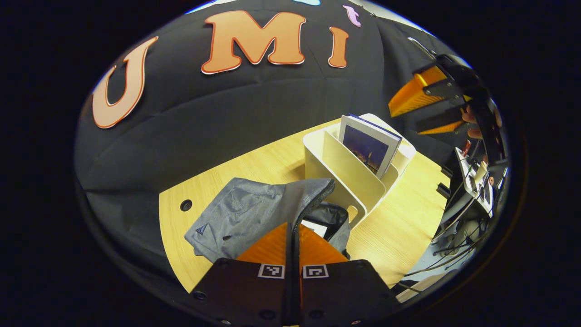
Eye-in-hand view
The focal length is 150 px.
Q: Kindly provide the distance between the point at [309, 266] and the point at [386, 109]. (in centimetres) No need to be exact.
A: About 143 centimetres.
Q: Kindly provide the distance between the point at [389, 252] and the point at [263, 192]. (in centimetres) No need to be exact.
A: About 44 centimetres.
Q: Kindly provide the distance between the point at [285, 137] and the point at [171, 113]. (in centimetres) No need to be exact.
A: About 52 centimetres.
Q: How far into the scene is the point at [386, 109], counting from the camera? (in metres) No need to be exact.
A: About 1.00 metres.
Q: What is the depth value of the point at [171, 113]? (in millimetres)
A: About 298 millimetres.
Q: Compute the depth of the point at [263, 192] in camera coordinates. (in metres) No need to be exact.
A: About 0.43 metres.
